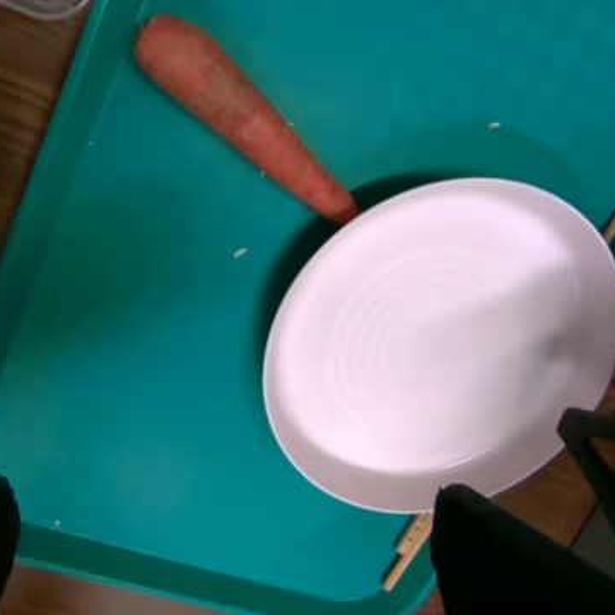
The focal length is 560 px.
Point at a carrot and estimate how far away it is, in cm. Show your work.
Pixel: (185, 62)
Edges: (228, 140), (267, 102)
Size in the image = √((267 - 228)² + (140 - 102)²) = 54 px
Actual size ≈ 2.2 cm
Distance from the camera = focal length · actual size / size in the image = 560 · 2.2 / 54 = 22.8 cm
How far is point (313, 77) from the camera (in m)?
0.25
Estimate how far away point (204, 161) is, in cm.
25.6
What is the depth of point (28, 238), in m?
0.25
